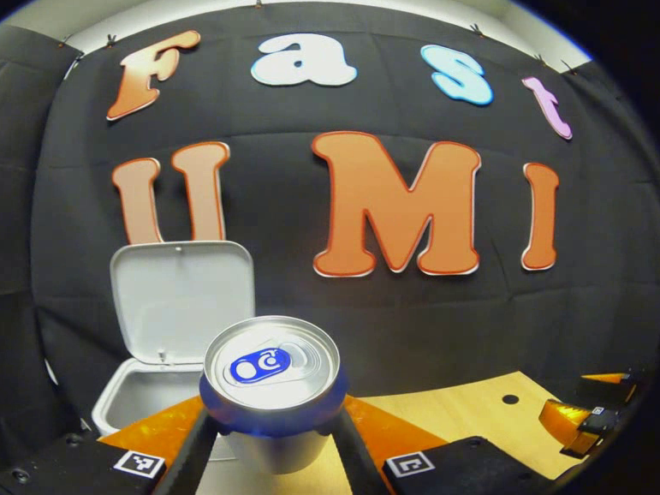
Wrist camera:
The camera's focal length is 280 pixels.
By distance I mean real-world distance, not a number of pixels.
Could you work out the distance between the point at (288, 110) and the point at (224, 215)? Roughly is fine. -> Roughly 0.29 m.
Say which is more distant from the camera: the point at (265, 443) or the point at (67, 223). -> The point at (67, 223).
How far is the point at (288, 110) from where the picture was taken? Roughly is fine. -> Roughly 0.51 m.
Can you tell how far the point at (115, 98) is from the camera? Roughly is fine. -> Roughly 0.48 m.
Which is the more faraway one, the point at (224, 215) or the point at (471, 369)? -> The point at (471, 369).
what is distance of the point at (263, 81) to the camera
Roughly is fine. -> Roughly 0.51 m.
